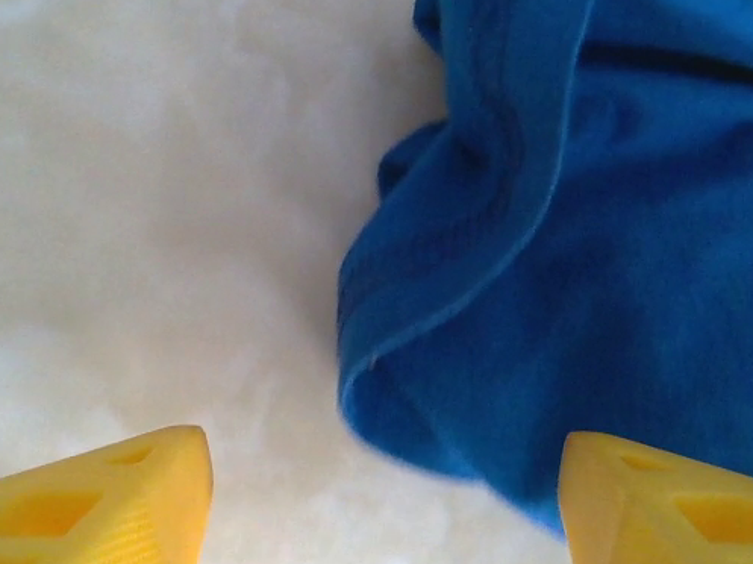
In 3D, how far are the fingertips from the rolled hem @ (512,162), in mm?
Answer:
The gap is 52mm.
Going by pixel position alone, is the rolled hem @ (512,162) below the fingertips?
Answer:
No.
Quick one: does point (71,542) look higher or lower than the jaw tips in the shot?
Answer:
In the shot, point (71,542) appears lower than the jaw tips.
